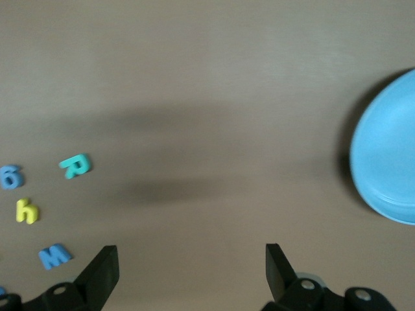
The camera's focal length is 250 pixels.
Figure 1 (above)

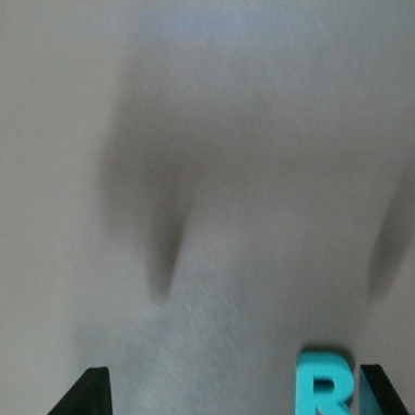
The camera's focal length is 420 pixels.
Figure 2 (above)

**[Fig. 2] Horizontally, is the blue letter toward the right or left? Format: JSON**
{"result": "right"}

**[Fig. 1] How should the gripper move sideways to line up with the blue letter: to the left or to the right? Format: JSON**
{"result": "left"}

